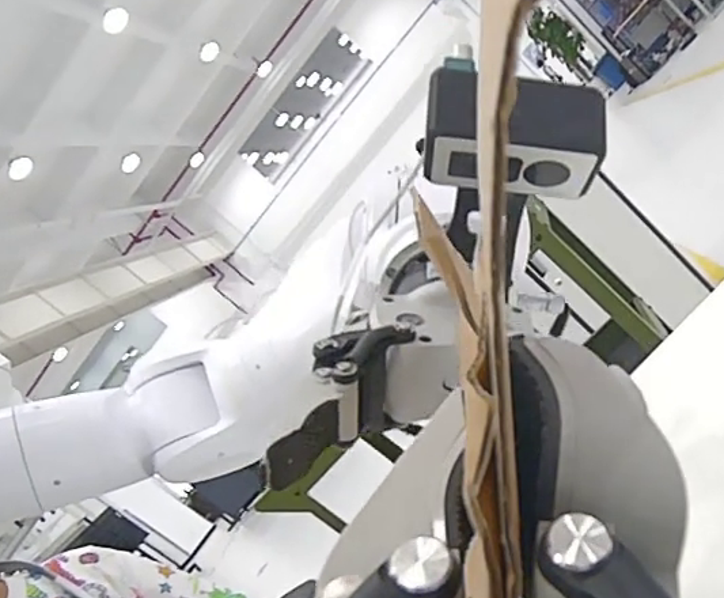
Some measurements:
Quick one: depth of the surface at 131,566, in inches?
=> Approximately 39.1 inches.
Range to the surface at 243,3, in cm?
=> Approximately 611.6 centimetres.
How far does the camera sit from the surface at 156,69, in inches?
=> Approximately 239.3 inches.
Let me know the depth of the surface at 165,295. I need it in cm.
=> Approximately 657.4 centimetres.
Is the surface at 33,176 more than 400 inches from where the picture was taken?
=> No.
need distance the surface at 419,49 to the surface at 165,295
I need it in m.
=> Approximately 3.173 metres.
